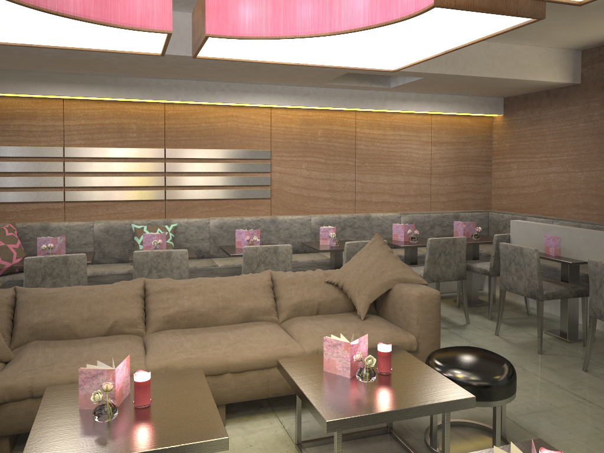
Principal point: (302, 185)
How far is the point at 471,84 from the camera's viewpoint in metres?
5.15

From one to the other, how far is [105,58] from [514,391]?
352 centimetres

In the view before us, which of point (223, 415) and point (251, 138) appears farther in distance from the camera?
point (251, 138)

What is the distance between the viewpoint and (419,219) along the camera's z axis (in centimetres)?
584

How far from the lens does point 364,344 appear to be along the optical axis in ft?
7.90

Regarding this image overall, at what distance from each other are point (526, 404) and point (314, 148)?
3308 mm

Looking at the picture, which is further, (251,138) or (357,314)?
(251,138)

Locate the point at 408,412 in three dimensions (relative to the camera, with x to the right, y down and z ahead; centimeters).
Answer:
(41, 88, 203)

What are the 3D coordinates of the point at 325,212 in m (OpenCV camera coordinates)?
(0.26, 0.29, 5.67)

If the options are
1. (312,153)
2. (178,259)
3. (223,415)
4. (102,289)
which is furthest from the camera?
(312,153)

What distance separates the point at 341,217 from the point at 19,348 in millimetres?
3418

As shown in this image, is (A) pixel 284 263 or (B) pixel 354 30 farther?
(A) pixel 284 263

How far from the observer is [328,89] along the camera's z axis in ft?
17.8

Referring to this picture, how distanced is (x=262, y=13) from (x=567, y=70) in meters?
3.95

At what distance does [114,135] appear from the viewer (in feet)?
16.2

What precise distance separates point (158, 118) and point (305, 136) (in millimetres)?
1513

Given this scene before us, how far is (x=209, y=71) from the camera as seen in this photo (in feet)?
14.7

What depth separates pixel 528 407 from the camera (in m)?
2.94

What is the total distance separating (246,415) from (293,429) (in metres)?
0.30

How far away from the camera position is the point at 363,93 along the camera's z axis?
5.56m

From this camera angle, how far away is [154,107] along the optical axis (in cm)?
506

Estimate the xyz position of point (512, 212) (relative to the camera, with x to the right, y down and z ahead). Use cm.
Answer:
(236, 30, 583)

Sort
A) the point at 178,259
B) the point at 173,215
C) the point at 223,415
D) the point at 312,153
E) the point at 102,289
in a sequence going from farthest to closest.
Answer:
the point at 312,153, the point at 173,215, the point at 178,259, the point at 102,289, the point at 223,415
